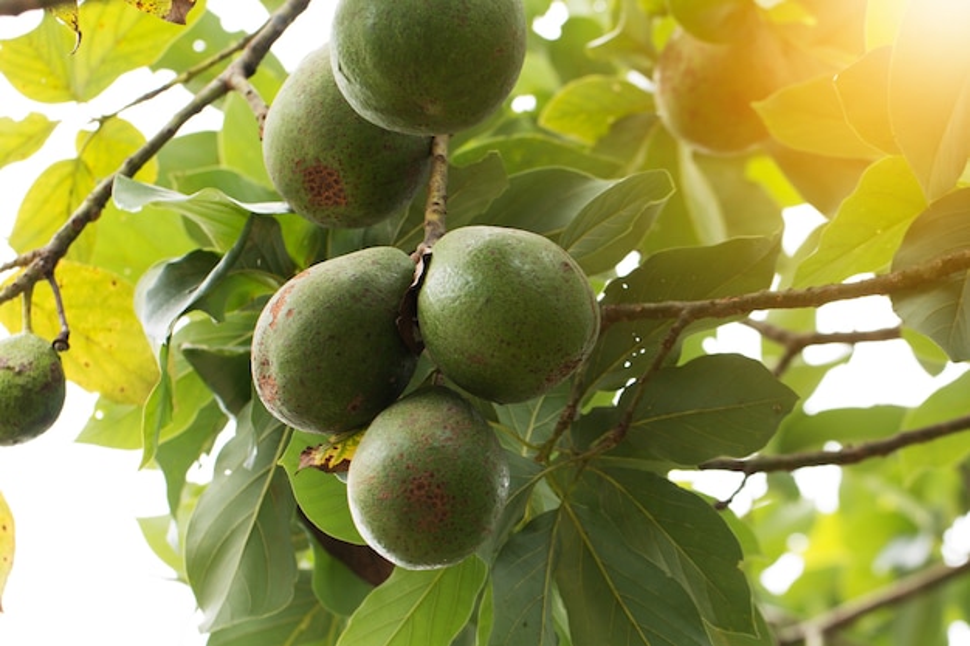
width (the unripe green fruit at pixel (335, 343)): 77 millimetres
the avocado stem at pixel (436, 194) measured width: 10 millimetres
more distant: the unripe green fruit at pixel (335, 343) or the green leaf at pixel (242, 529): the green leaf
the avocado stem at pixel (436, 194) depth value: 913 millimetres
